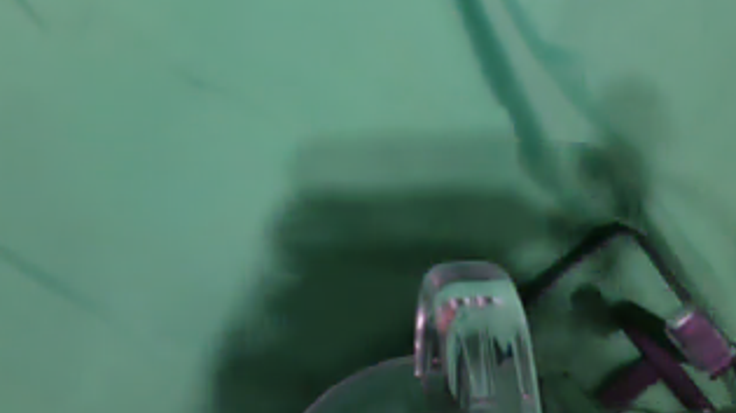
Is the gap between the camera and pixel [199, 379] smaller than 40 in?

yes

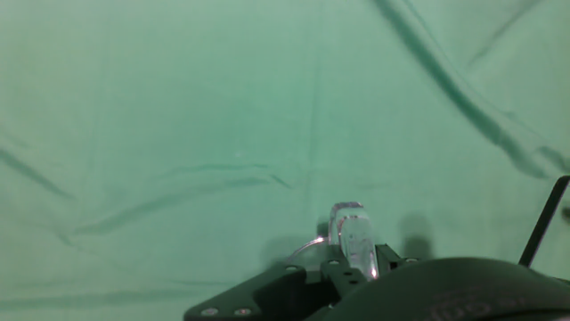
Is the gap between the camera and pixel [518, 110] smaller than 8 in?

no

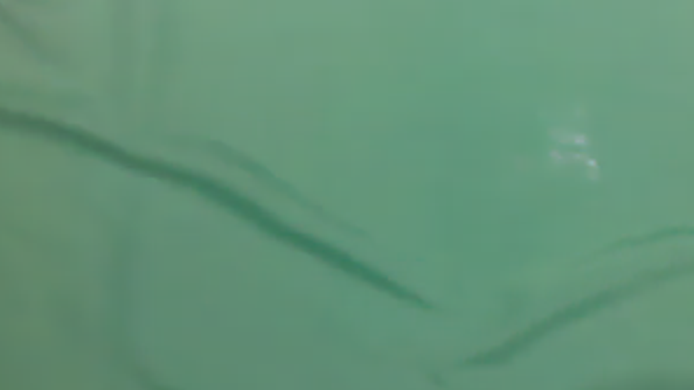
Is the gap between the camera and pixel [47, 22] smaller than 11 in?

no

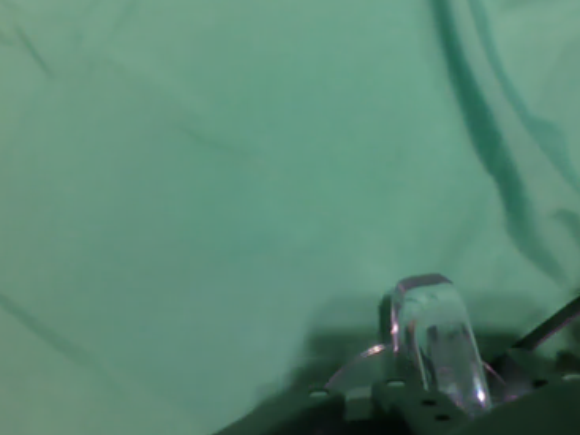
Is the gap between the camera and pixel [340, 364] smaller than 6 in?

no

